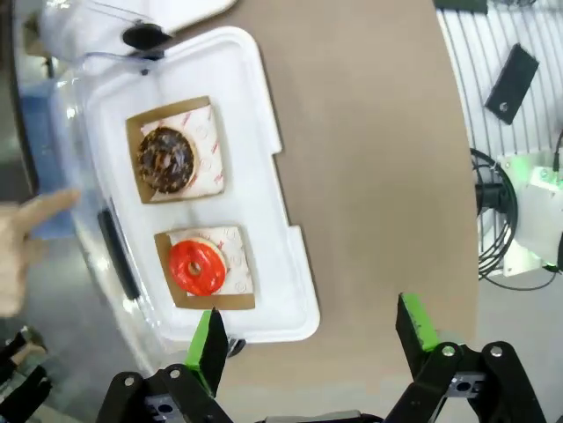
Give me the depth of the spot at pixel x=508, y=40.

41.2 cm

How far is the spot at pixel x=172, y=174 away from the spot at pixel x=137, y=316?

28.1 cm

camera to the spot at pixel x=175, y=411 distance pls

9.2 cm

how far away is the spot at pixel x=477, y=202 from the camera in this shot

48.1 cm

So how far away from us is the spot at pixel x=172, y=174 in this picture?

42.2 cm

